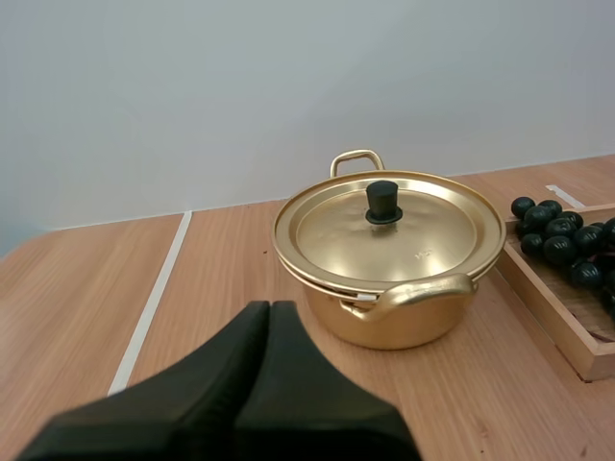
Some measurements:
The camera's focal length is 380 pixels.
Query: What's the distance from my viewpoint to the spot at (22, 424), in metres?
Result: About 0.256 metres
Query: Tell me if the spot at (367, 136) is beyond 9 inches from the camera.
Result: Yes
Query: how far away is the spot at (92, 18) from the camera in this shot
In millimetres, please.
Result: About 376 millimetres
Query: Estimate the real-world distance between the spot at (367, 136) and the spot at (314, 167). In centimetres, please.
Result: About 7.7 centimetres
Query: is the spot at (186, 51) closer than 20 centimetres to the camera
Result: No
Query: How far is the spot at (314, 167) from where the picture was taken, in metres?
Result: About 0.482 metres
